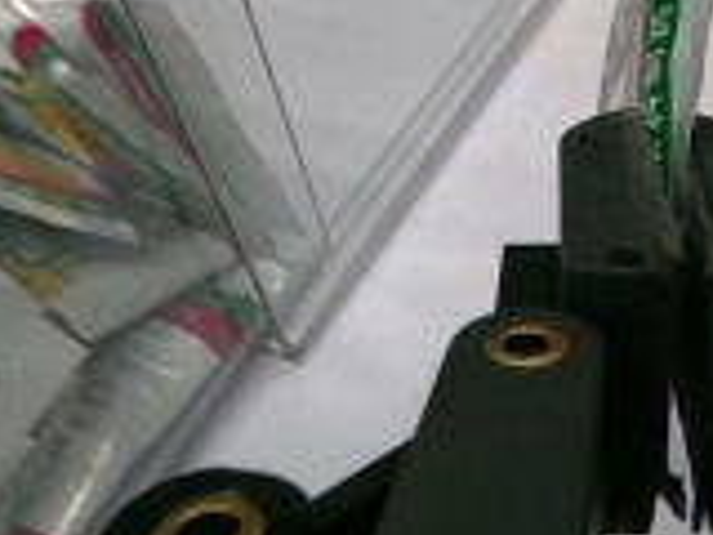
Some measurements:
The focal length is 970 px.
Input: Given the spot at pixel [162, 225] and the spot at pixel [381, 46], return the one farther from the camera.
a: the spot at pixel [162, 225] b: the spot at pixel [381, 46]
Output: b
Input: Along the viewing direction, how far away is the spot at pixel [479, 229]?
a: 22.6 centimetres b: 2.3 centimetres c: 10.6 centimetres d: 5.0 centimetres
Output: a
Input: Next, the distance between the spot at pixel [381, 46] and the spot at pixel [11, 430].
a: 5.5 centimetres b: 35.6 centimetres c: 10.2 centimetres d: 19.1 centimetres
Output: c
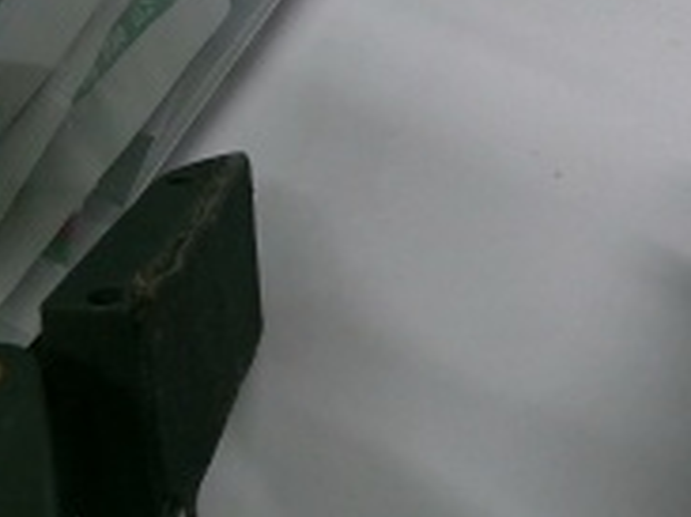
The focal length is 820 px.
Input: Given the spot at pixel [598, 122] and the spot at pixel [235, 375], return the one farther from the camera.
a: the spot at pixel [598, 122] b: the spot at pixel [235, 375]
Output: a
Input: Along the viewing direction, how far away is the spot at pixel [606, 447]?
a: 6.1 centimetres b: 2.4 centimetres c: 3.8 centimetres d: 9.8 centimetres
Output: d
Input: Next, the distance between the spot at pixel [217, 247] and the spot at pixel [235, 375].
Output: 1.7 centimetres
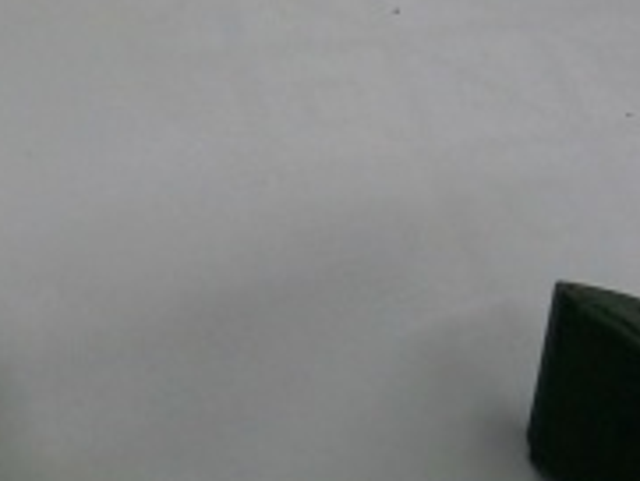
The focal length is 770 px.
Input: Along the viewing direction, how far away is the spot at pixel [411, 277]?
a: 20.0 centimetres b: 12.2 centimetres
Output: b
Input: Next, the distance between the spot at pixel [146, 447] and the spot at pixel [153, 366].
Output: 1.2 centimetres
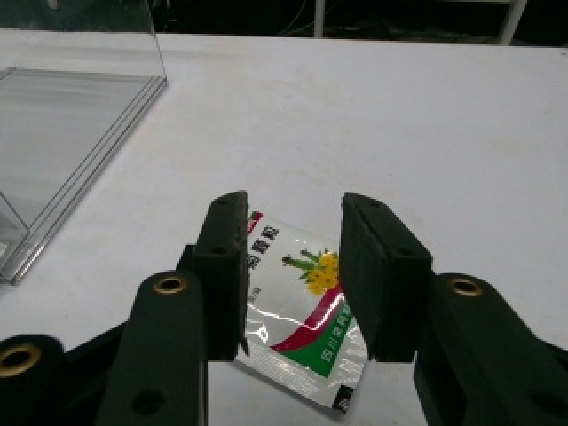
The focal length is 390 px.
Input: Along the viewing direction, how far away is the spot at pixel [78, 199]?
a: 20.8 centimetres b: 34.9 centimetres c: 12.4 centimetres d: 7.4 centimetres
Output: a
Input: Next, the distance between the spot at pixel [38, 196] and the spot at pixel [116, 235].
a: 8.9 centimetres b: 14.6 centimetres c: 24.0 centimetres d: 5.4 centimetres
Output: d
